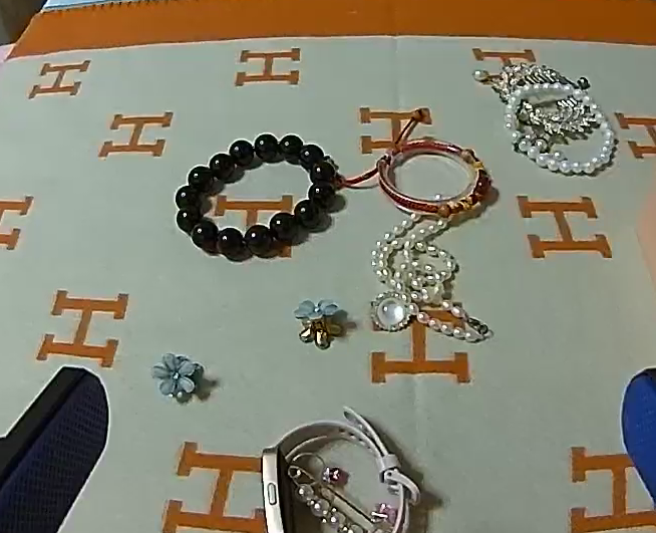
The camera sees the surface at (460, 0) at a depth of 467 mm.
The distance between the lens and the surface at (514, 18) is 447 mm.
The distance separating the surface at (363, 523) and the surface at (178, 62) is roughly 350 mm.
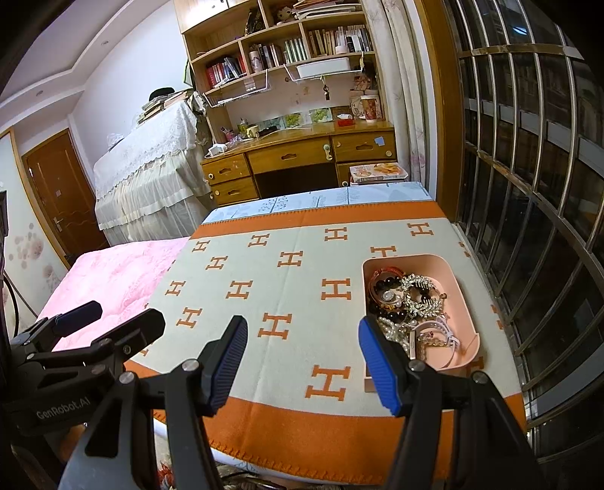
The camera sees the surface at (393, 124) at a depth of 982 mm.
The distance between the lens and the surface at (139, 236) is 1631 mm.
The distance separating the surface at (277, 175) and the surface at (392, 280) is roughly 1317 mm.
